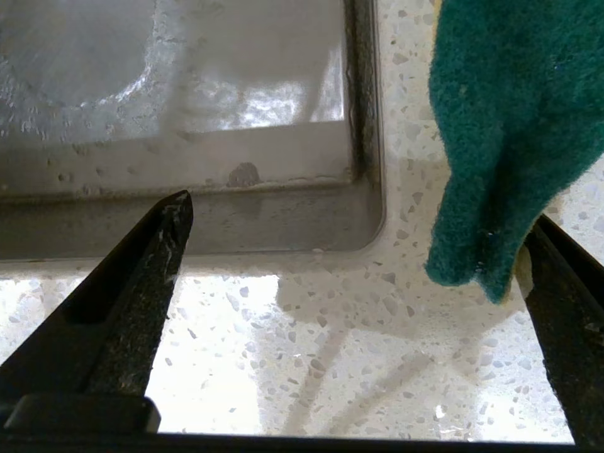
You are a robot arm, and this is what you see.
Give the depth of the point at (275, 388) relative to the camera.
5.7 in

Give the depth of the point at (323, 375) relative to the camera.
5.5 in

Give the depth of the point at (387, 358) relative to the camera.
5.3 in

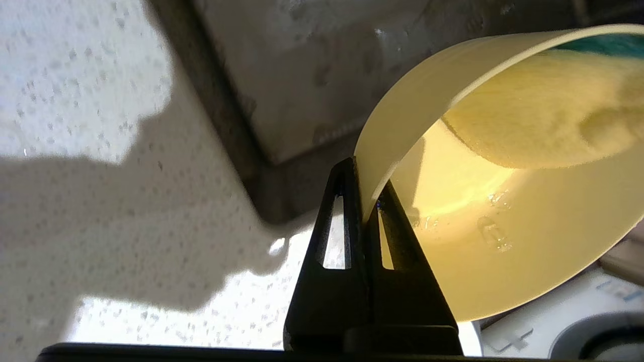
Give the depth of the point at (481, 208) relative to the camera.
6.7 in

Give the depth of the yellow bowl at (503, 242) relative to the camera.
6.3 in

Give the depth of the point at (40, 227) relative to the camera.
6.6 in

